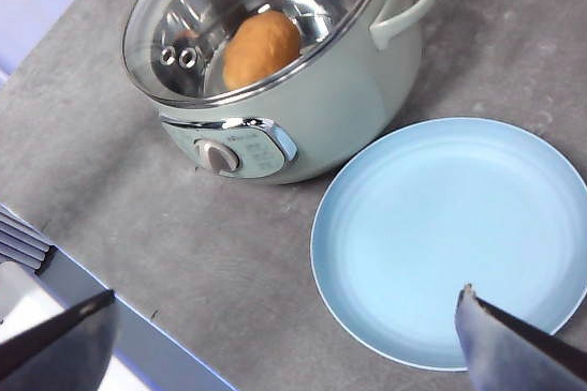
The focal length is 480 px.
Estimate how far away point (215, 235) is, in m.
0.470
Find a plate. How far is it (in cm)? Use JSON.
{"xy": [453, 237], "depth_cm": 36.9}
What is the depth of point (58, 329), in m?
0.102
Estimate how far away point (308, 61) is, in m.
0.334
